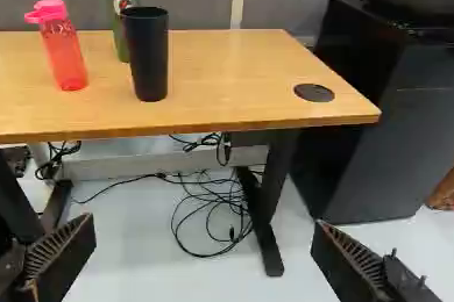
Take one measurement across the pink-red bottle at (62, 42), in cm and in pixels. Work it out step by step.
Actual size ~ 6.8 cm
Opposite edges: (47, 51), (77, 35)
Size in pixels = sqrt((77 - 47)**2 + (51 - 35)**2) = 34 px
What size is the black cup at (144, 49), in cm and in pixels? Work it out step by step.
Actual size ~ 18.3 cm
Opposite edges: (144, 7), (144, 100)
Size in pixels = 100 - 7 = 93 px
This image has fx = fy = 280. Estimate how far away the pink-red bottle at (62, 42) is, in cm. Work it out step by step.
Depth = focal length * actual size / size in pixels = 280 * 6.8 / 34 = 56.0 cm
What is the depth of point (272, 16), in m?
1.042
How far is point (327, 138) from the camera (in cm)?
105.7
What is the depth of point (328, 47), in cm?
105.1
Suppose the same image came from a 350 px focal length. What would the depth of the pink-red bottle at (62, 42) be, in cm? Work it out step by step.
Depth = focal length * actual size / size in pixels = 350 * 6.8 / 34 = 70.0 cm
